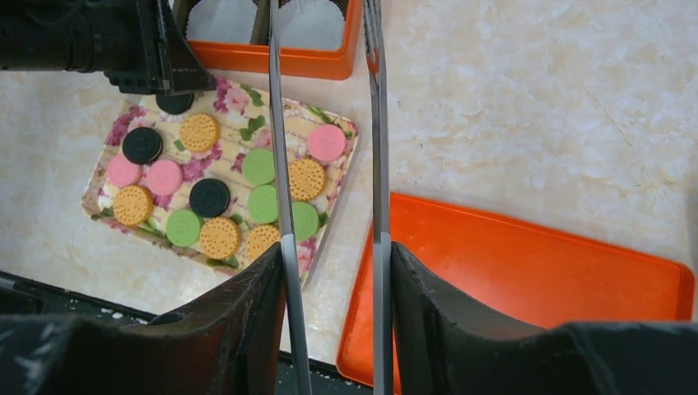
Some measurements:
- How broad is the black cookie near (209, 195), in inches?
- 1.9 in
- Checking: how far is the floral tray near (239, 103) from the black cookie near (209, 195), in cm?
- Around 11.9 cm.
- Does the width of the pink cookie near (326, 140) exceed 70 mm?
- No.
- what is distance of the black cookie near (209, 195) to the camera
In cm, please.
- The camera is 41.1 cm from the black cookie near (209, 195).
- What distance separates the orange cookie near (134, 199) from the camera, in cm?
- Looks like 42.2 cm.
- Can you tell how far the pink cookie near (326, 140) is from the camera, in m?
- I'd say 0.411 m.
